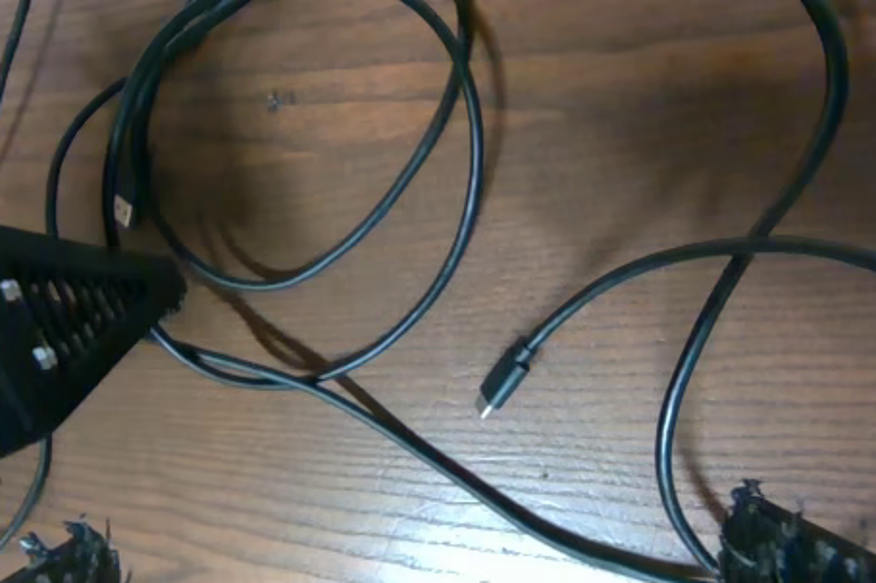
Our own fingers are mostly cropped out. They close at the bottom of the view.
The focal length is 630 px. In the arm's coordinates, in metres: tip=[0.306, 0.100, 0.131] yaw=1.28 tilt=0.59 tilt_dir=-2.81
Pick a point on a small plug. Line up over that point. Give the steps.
Small plug: pixel (511, 368)
Where the gripper would land: (545, 456)
Error right in the picture ~ -0.011 m
Error up in the picture ~ 0.032 m
Picture right, in the arm's axes = (cos(yaw), sin(yaw)) = (cos(1.28), sin(1.28)) = (0.287, 0.958)
Picture up, in the arm's axes = (-sin(yaw), cos(yaw)) = (-0.958, 0.287)
Move = error right * picture right + error up * picture up = -0.011 * (0.287, 0.958) + 0.032 * (-0.958, 0.287) = (-0.034, -0.001) m
New position = tip + move = (0.306, 0.100) + (-0.034, -0.001) = (0.272, 0.099) m
Distance to move = sqrt((-0.034)**2 + (-0.001)**2) = 0.034 m
Already lined up (within 0.02 m)? 0.034 >= 0.02, so no
